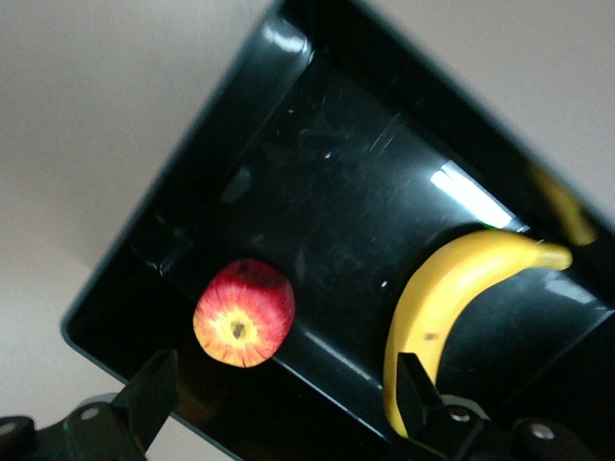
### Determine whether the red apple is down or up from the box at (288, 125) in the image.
down

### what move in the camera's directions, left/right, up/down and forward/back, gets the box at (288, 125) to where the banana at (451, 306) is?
right: 11.1 centimetres, down: 12.8 centimetres, back: 1.8 centimetres

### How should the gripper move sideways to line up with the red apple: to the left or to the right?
left

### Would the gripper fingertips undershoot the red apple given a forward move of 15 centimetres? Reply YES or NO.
NO

